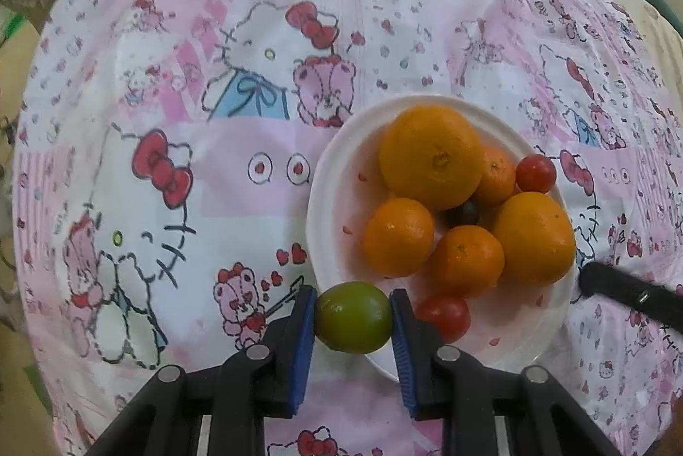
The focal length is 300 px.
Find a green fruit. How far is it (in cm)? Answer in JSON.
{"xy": [353, 315], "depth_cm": 10.6}
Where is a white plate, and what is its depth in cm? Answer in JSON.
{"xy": [523, 317], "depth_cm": 17.5}
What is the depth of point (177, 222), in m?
0.142
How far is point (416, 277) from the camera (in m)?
0.175
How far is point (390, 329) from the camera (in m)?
0.108
